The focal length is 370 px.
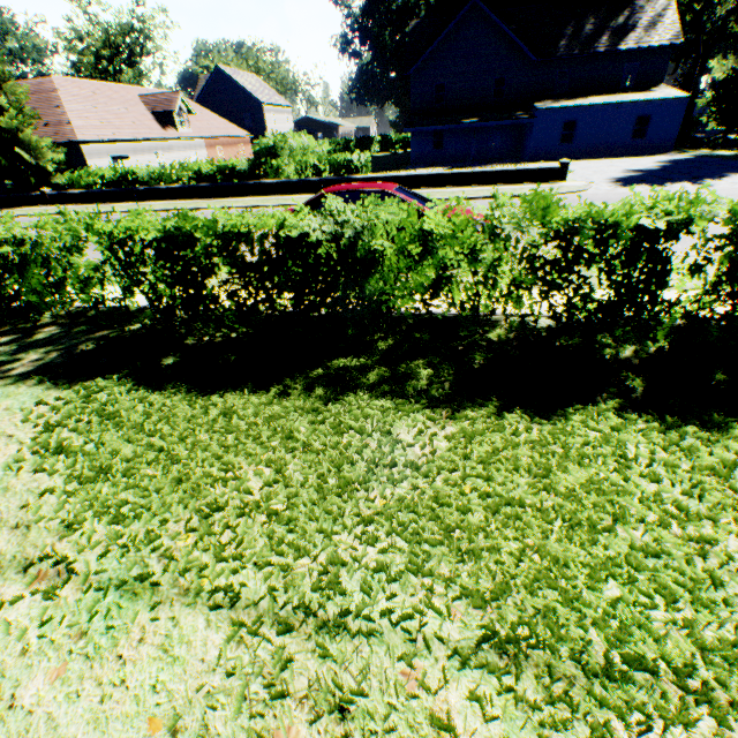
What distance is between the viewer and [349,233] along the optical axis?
449 cm

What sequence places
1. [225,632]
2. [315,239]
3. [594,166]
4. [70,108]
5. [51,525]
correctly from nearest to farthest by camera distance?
1. [225,632]
2. [51,525]
3. [315,239]
4. [594,166]
5. [70,108]

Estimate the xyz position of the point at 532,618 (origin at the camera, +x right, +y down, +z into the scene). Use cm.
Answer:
(98, 149, 221)

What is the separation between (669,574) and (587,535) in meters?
0.49

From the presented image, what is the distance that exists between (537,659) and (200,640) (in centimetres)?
203

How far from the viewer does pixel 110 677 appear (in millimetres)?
2172

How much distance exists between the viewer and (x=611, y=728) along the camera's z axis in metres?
1.82

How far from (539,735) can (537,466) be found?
1.81m

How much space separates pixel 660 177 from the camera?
17734 mm

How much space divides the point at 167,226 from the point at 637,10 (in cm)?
4398

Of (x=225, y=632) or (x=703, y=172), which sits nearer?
(x=225, y=632)

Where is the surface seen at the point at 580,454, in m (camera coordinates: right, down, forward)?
(1.90, 0.77, 3.32)

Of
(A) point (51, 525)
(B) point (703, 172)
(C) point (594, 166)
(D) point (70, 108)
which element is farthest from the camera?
(D) point (70, 108)

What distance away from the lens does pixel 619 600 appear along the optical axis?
2.32m

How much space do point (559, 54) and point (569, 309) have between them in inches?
1476

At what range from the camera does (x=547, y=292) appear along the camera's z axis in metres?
4.52

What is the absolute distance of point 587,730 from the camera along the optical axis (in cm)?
186

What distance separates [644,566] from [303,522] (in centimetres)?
239

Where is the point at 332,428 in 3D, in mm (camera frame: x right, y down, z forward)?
(-378, 618, 3838)

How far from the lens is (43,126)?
85.0ft

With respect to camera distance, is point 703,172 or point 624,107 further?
point 624,107

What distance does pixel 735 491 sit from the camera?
9.63 ft
